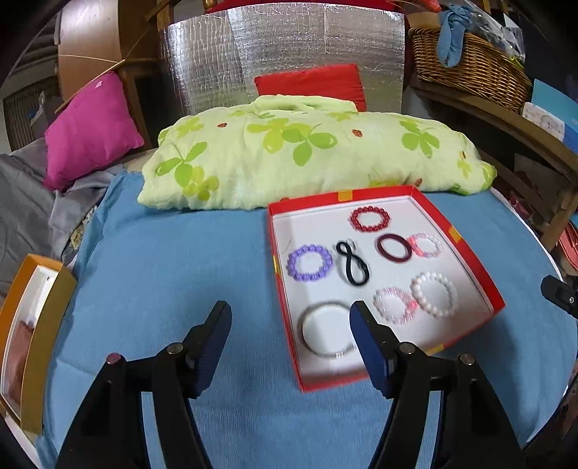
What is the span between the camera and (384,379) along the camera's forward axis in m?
0.063

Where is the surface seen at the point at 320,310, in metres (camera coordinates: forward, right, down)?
(0.232, 0.035, 0.068)

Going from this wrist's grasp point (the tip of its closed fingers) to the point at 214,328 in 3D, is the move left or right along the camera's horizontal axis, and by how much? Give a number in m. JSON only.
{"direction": "left", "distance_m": 0.032}

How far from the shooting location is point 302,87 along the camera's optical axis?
0.679 metres

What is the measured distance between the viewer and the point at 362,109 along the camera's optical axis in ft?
2.310

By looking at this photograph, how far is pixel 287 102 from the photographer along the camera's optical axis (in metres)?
0.588

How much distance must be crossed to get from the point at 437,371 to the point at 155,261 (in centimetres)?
37.2

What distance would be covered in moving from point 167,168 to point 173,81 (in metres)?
0.689

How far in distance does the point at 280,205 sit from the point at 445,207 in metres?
0.322

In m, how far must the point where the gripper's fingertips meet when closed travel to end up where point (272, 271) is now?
0.153

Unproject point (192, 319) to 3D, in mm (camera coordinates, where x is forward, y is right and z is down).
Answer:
(239, -115, 87)

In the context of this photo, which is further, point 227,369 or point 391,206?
point 391,206

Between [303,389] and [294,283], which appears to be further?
[294,283]

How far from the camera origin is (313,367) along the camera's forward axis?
7.42 inches

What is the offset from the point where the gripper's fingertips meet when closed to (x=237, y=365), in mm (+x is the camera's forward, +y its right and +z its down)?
(68, -52, 86)

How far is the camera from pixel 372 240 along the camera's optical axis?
0.970 ft

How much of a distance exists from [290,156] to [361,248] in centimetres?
18.4

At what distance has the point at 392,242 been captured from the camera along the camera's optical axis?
0.946 feet

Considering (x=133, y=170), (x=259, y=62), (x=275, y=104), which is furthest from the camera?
(x=259, y=62)

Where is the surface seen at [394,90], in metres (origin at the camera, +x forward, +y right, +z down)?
(0.693, 0.453, -0.675)

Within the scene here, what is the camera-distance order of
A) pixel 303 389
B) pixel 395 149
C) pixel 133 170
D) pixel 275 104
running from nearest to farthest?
pixel 303 389 → pixel 395 149 → pixel 133 170 → pixel 275 104

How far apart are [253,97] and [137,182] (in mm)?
609

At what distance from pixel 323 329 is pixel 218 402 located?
0.435ft

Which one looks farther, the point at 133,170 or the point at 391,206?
the point at 133,170

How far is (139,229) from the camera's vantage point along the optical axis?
37.9 cm

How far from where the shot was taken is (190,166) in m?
0.335

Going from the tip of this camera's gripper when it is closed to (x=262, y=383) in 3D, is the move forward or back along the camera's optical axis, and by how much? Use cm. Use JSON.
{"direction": "forward", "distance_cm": 5.4}
